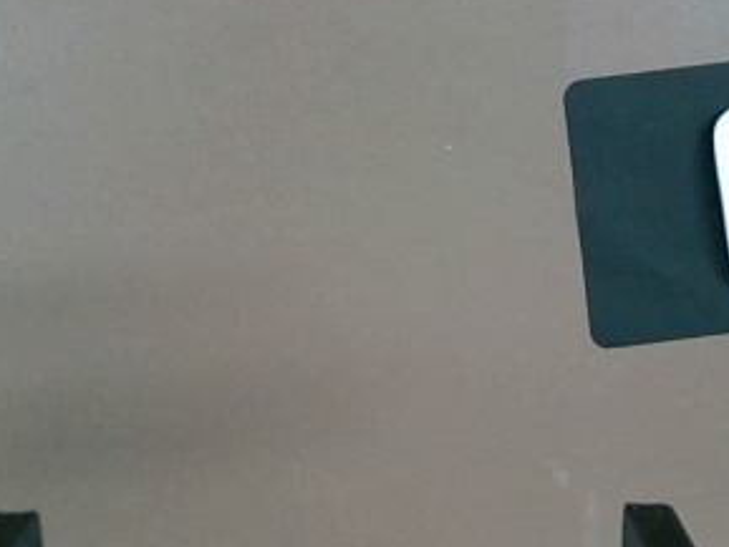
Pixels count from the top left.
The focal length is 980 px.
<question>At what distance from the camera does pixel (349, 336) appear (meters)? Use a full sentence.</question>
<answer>From where the picture was taken, pixel (349, 336) is about 0.599 m away.</answer>
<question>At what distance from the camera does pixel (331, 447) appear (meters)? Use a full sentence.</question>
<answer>From where the picture was taken, pixel (331, 447) is about 0.613 m away.</answer>
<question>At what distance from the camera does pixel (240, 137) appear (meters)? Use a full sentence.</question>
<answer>From where the picture was taken, pixel (240, 137) is about 0.578 m away.</answer>
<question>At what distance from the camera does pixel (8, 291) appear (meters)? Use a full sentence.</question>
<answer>From where the picture was taken, pixel (8, 291) is about 0.602 m away.</answer>
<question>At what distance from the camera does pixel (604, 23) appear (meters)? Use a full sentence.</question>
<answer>From where the picture was taken, pixel (604, 23) is about 0.557 m away.</answer>
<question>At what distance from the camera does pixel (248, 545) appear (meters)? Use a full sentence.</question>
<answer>From where the picture was taken, pixel (248, 545) is about 0.628 m away.</answer>
